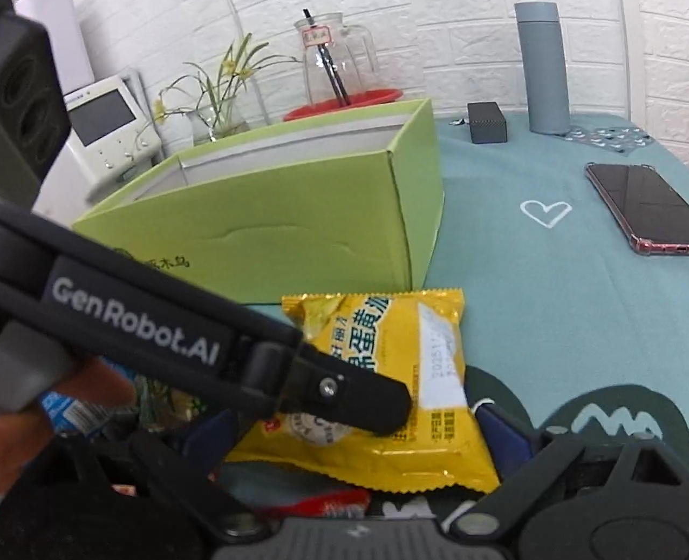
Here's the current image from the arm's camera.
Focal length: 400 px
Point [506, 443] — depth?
Maybe 9.9 centimeters.
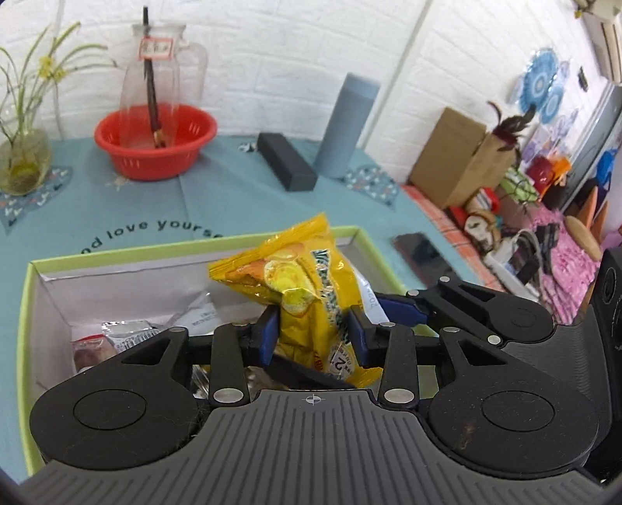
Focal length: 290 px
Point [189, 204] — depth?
Maybe 34.0 centimeters.
